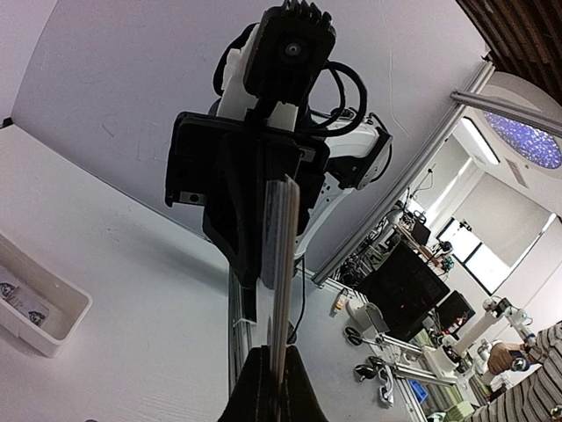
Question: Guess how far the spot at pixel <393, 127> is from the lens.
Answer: Depth: 75.0 cm.

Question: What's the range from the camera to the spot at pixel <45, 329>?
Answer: Roughly 30.2 cm.

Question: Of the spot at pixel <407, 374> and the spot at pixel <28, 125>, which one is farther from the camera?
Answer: The spot at pixel <407, 374>, it's more distant.

